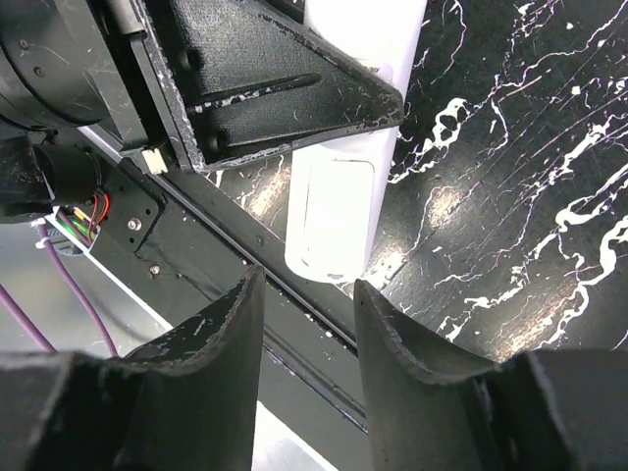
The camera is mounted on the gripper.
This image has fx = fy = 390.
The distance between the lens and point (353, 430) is 40.3 centimeters.
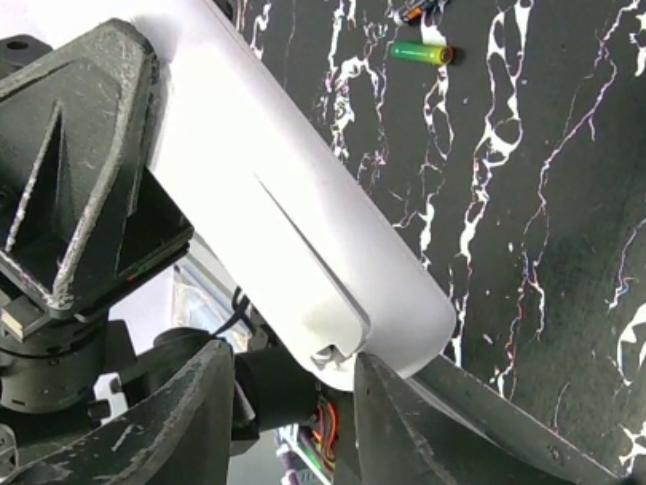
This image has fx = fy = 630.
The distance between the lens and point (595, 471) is 30.1 centimeters.
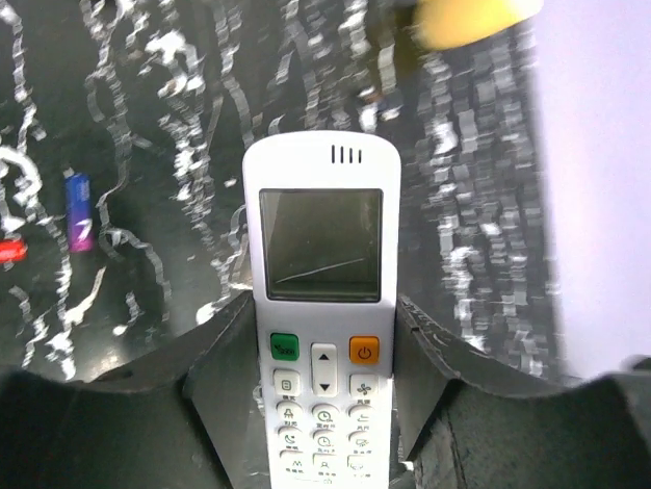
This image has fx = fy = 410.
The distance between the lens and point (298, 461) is 14.4 centimeters.
